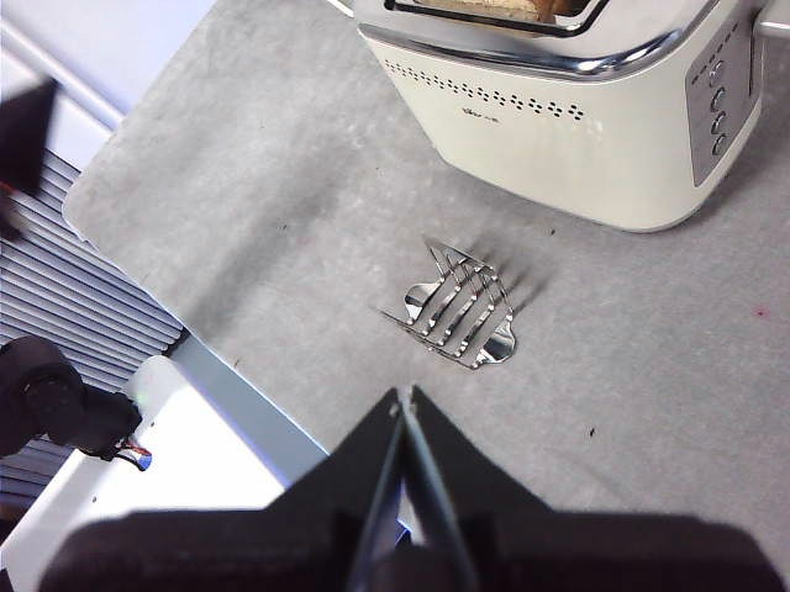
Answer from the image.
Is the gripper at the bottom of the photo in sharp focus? No, the gripper at the bottom looks blurry.
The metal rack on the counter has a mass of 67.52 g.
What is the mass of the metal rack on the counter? The metal rack has a mass of 67.52 g.
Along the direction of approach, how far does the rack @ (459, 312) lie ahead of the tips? 322 millimeters.
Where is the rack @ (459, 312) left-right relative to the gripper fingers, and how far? 46 millimeters right.
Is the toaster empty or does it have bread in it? It has bread in it
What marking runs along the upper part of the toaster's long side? A row of small dark dots runs along it, forming a pattern that gets larger toward one end.
